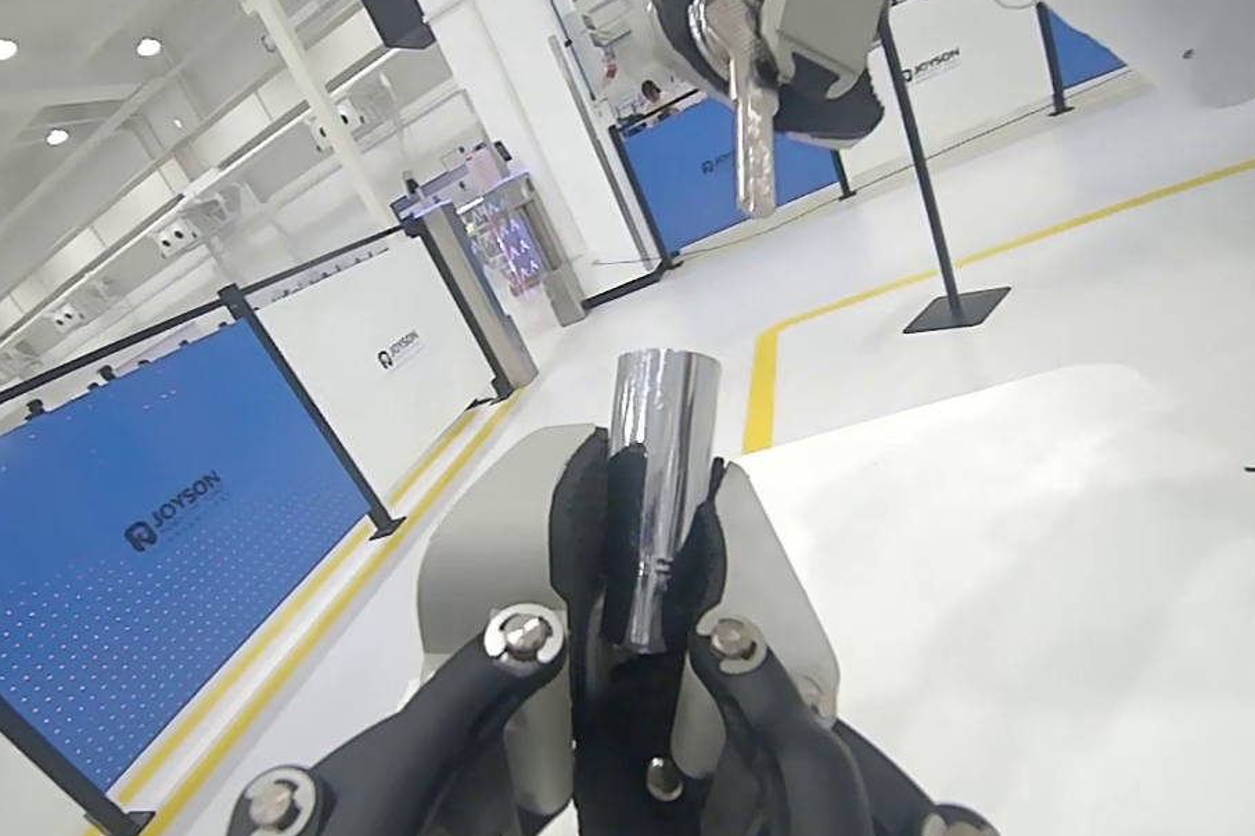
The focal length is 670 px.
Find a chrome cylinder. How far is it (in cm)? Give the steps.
Position in the image: (664, 406)
Endpoints: (640, 652), (670, 351)
Apparent span = √((670 − 640)² + (652 − 351)²) = 302 px
Actual span ≈ 5.1 cm
Distance = focal length × actual span / apparent span = 670 × 5.1 / 302 = 11.3 cm
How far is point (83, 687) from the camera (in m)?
1.82
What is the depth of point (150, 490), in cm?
211.0
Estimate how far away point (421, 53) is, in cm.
523.3
